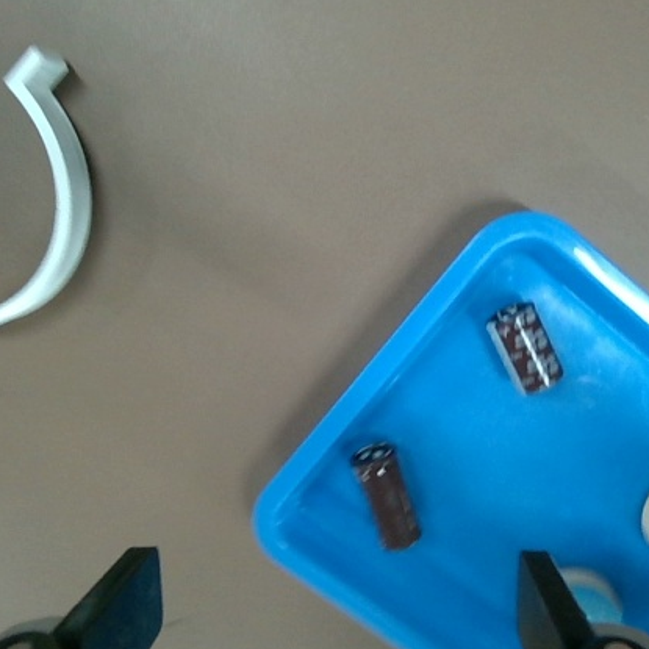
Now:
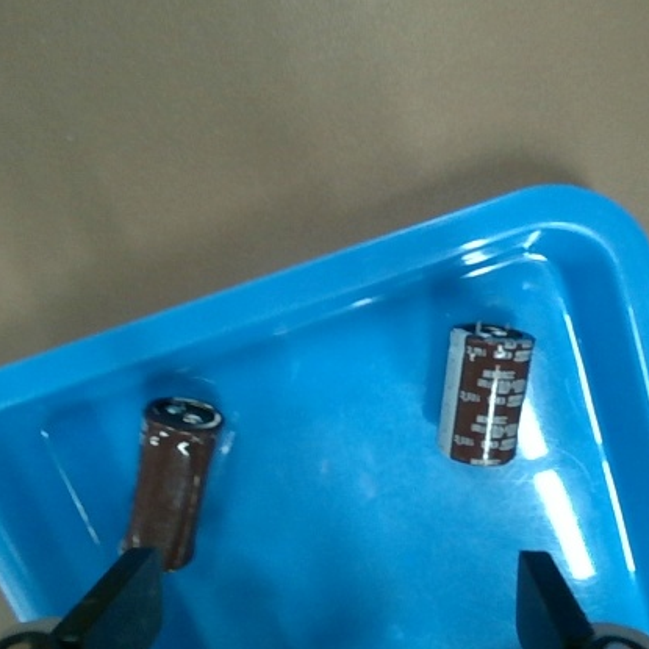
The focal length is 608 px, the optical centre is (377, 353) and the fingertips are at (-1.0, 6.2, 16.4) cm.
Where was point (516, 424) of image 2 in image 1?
[553, 353]
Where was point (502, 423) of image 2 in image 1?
[543, 358]
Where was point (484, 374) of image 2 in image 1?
[516, 340]
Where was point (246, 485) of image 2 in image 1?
[427, 474]
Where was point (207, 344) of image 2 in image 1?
[363, 411]
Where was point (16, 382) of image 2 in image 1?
[280, 487]
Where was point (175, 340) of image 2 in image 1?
[347, 418]
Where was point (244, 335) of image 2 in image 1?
[379, 395]
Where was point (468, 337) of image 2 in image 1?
[496, 324]
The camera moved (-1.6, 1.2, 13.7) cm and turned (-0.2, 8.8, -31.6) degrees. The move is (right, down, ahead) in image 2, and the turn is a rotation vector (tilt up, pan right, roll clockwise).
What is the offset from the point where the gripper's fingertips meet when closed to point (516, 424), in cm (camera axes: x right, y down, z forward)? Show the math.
Same point in image 1: (553, 353)
Lens distortion: small
Without the rotation = (553, 353) rotated by (0.2, -8.8, 31.6) degrees = (435, 416)
Parallax in x = 435 - 516 = -81 px
Pixels from centre = 435 - 377 = 58 px
Depth = (focal length * move right - pixels from centre * move ahead) / parallax = (608 * (-1.6) - 58 * 13.7) / (-81) = (-972.8 - 794.6) / (-81) = -1767.4 / (-81) = 21.8 cm
Right of the camera = (x - centre x) * depth / focal length = (516 - 377) * 21.8 / 608 = 5.0 cm
Down from the camera = (y - centre y) * depth / focal length = (424 - 353) * 21.8 / 608 = 2.5 cm
Offset = (right, down, depth) - fingertips = (5.0, 2.5, 21.8) - (-1.0, 6.2, 16.4) = (6.0, -3.7, 5.4) cm
Would the fingertips close on that exact spot? no
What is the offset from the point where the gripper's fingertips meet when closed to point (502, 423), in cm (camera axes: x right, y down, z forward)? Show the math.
Same point in image 1: (543, 358)
Lens distortion: small
Without the rotation = (543, 358) rotated by (0.2, -8.8, 31.6) degrees = (425, 415)
Parallax in x = 425 - 502 = -77 px
Pixels from centre = 425 - 377 = 48 px
Depth = (focal length * move right - pixels from centre * move ahead) / parallax = (608 * (-1.6) - 48 * 13.7) / (-77) = (-972.8 - 657.6) / (-77) = -1630.4 / (-77) = 21.2 cm
Right of the camera = (x - centre x) * depth / focal length = (502 - 377) * 21.2 / 608 = 4.4 cm
Down from the camera = (y - centre y) * depth / focal length = (423 - 353) * 21.2 / 608 = 2.4 cm
Offset = (right, down, depth) - fingertips = (4.4, 2.4, 21.2) - (-1.0, 6.2, 16.4) = (5.4, -3.8, 4.8) cm
Would the fingertips close on that exact spot? no
